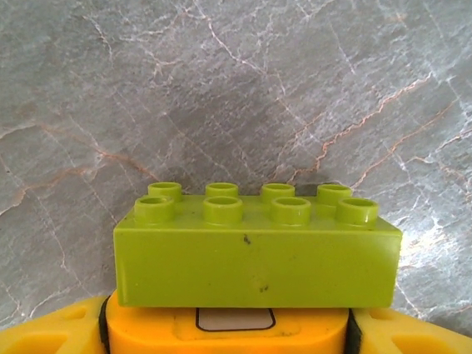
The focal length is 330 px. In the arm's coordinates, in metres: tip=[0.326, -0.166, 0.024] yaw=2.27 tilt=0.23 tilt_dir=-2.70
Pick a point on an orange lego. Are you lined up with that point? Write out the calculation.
Orange lego: pixel (226, 344)
Spot straight below the gripper: (226, 316)
Error right in the picture ≈ -0.001 m
Error up in the picture ≈ 0.009 m (measured in the arm's xy plane; from this camera angle, the point appears below the landing spot)
Picture right, in the arm's axes = (cos(yaw), sin(yaw)) = (cos(2.27), sin(2.27)) = (-0.644, 0.765)
Picture up, in the arm's axes = (-sin(yaw), cos(yaw)) = (-0.765, -0.644)
Move = error right × picture right + error up × picture up = -0.001 × (-0.644, 0.765) + 0.009 × (-0.765, -0.644) = (-0.006, -0.007) m
New position = tip + move = (0.326, -0.166) + (-0.006, -0.007) = (0.320, -0.173) m
Length of the move = √((-0.006)² + (-0.007)²) = 0.009 m
Lined up (within 0.02 m)? 0.009 < 0.02, so yes
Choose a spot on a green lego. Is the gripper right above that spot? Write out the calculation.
Green lego: pixel (257, 258)
Spot straight below the gripper: (226, 316)
Error right in the picture ≈ 0.006 m
Error up in the picture ≈ 0.025 m
Picture right, in the arm's axes = (cos(yaw), sin(yaw)) = (cos(2.27), sin(2.27)) = (-0.644, 0.765)
Picture up, in the arm's axes = (-sin(yaw), cos(yaw)) = (-0.765, -0.644)
Move = error right × picture right + error up × picture up = 0.006 × (-0.644, 0.765) + 0.025 × (-0.765, -0.644) = (-0.023, -0.012) m
New position = tip + move = (0.326, -0.166) + (-0.023, -0.012) = (0.303, -0.178) m
Length of the move = √((-0.023)² + (-0.012)²) = 0.026 m
Lined up (within 0.02 m)? 0.026 ≥ 0.02, so no
